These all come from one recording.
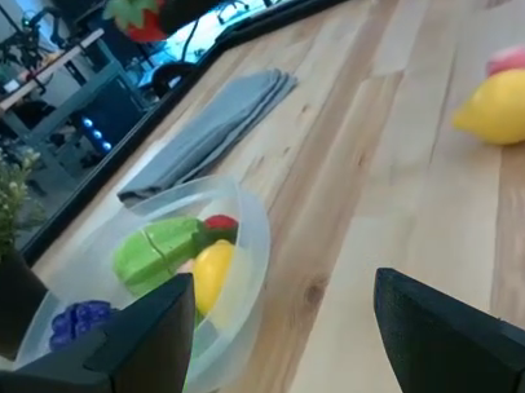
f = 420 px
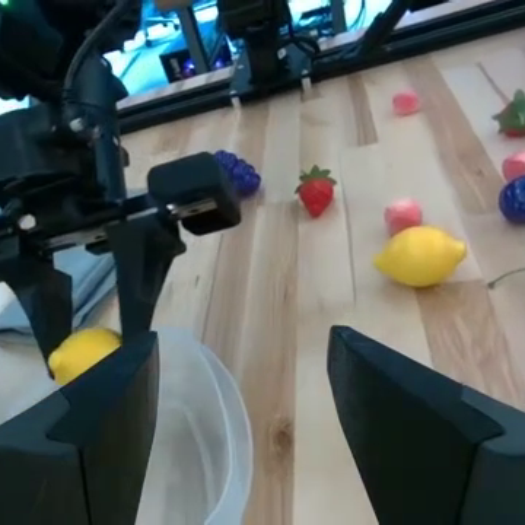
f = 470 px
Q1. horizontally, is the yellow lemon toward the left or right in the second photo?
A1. left

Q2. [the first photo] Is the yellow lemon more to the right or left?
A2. right

